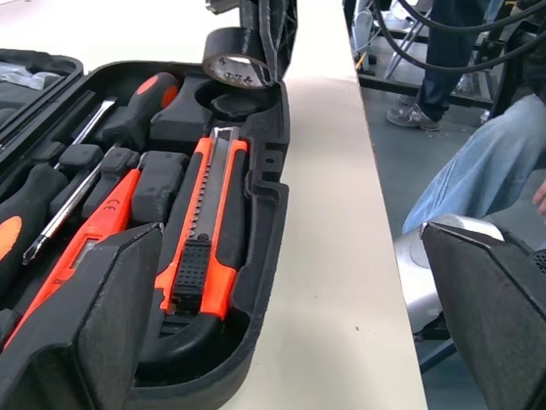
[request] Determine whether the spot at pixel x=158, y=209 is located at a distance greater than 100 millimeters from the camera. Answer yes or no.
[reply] yes
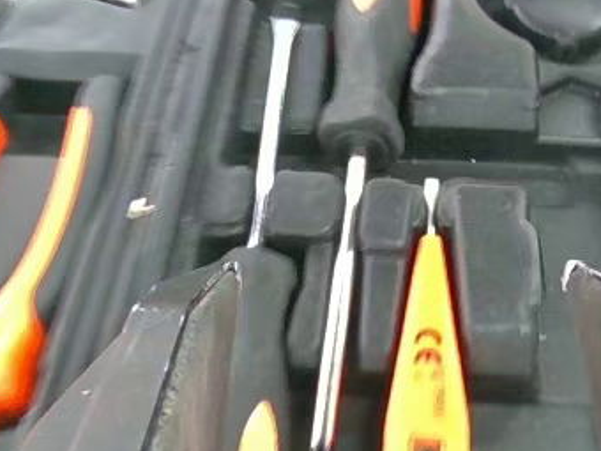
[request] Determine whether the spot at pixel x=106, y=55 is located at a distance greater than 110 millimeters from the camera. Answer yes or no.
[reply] yes
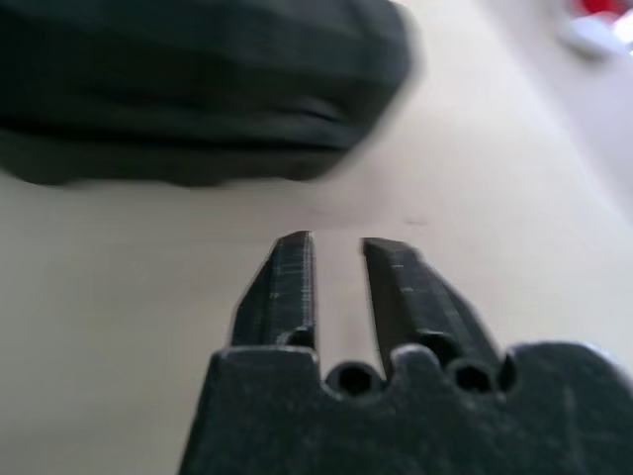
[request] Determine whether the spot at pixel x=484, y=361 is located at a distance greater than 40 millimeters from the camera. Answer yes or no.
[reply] yes
